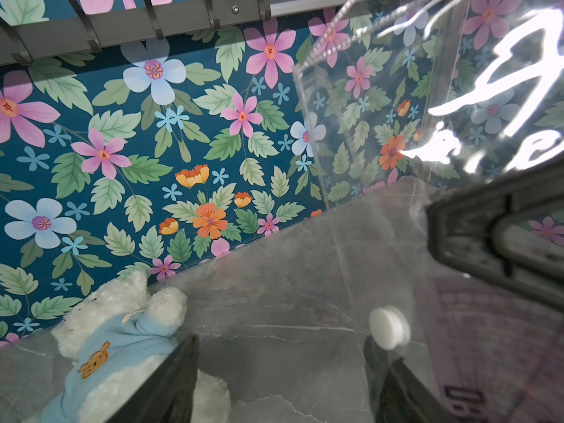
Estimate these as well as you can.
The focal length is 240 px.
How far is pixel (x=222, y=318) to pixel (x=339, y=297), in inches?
8 in
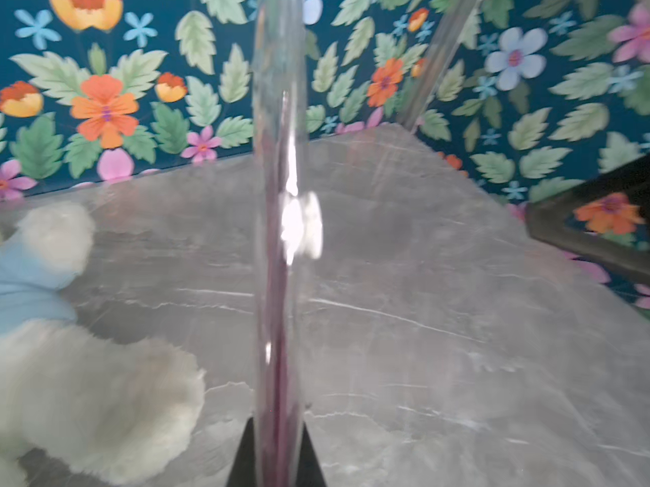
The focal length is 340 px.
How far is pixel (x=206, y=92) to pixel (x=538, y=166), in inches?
23 in
